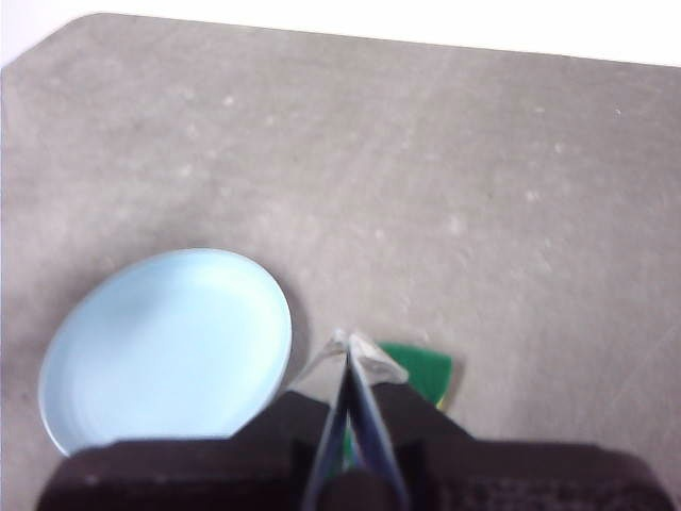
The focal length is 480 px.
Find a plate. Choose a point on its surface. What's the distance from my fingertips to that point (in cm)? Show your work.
Where the fingertips would meet: at (348, 346), depth ≈ 13.4 cm
Plate: at (166, 346), depth ≈ 40.3 cm
Forward = object depth - fingertip depth = 40.3 - 13.4 = 26.9 cm
Right of the fingertips ≈ -15.3 cm
Down from the fingertips ≈ 5.1 cm
Straight-line distance = √(forward² + right² + down²) = √(26.9² + (-15.3)² + 5.1²) = 31.4 cm
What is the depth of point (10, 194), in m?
0.558
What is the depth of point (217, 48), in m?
0.737
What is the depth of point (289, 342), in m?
0.375
